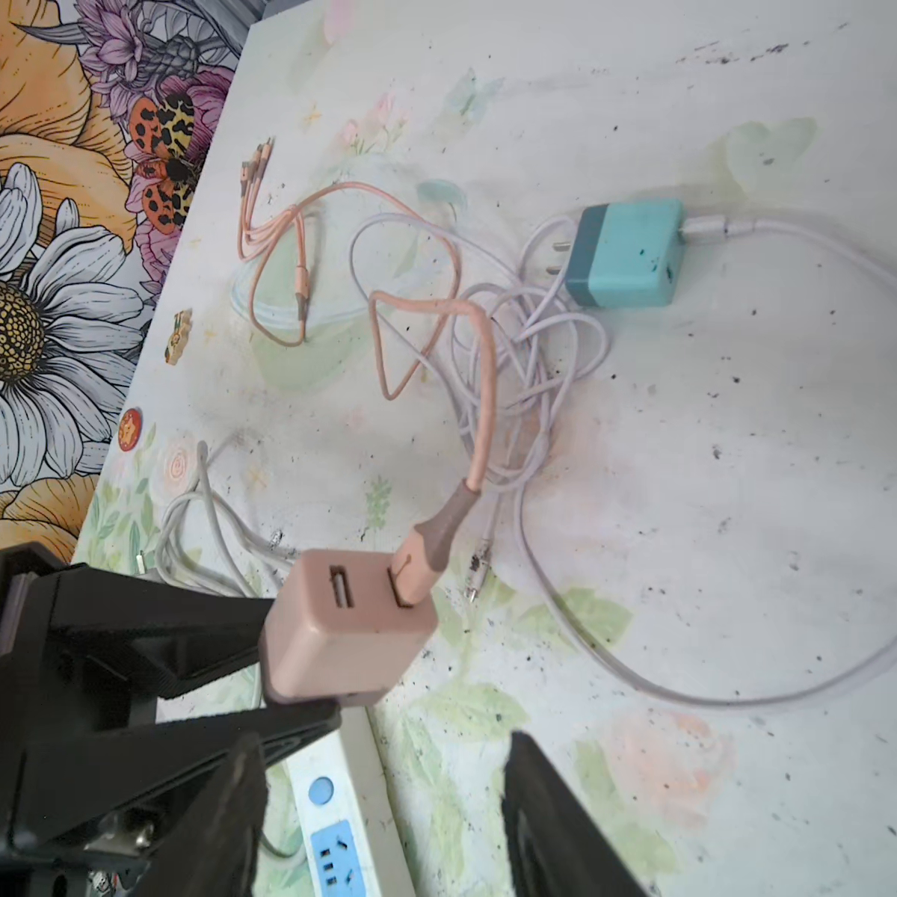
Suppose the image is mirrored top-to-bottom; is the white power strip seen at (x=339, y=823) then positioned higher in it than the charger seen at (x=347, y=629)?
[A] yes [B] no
A
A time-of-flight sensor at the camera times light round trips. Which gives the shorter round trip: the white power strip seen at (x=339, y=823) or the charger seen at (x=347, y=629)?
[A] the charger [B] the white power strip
A
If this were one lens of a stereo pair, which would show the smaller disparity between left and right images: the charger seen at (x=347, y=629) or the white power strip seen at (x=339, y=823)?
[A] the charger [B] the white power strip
B
